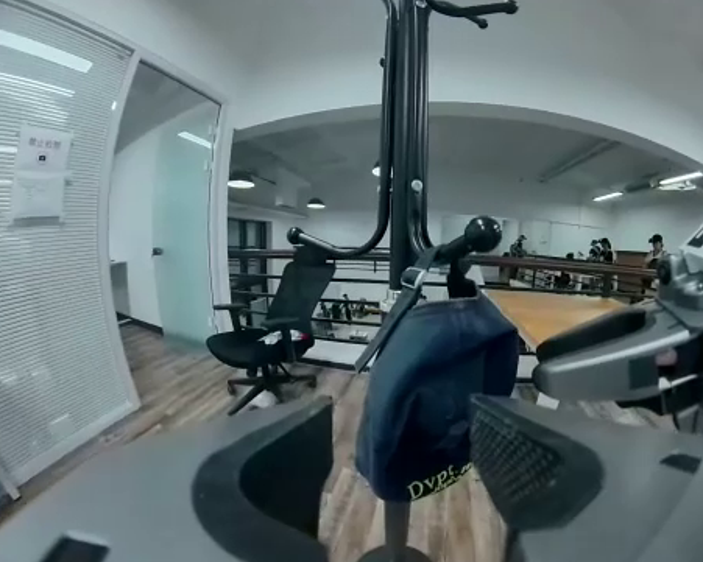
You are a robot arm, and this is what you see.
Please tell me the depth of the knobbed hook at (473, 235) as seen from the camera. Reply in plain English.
Close to 0.11m.
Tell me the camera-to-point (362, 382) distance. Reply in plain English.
The depth is 1.74m.
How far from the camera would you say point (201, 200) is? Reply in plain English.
Approximately 1.95m.
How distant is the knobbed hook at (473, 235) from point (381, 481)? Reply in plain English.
Close to 0.17m.
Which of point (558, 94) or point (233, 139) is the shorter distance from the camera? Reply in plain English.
Point (558, 94) is in front.
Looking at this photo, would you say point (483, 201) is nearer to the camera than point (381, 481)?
no
